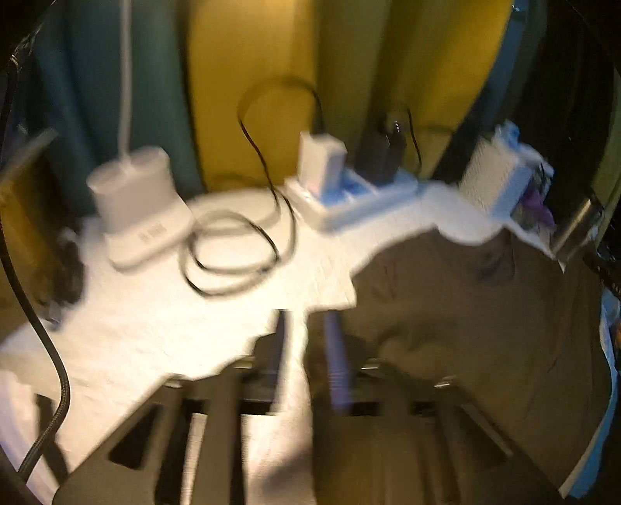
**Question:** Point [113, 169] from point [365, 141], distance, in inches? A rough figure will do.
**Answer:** Around 11in.

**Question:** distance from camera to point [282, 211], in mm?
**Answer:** Looks like 264mm.

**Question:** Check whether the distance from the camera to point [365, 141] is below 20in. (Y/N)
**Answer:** Y.

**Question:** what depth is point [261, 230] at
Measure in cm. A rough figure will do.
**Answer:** Roughly 24cm.

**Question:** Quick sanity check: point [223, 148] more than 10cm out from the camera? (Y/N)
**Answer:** Y.

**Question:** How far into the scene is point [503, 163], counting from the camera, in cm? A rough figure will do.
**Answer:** 26cm.

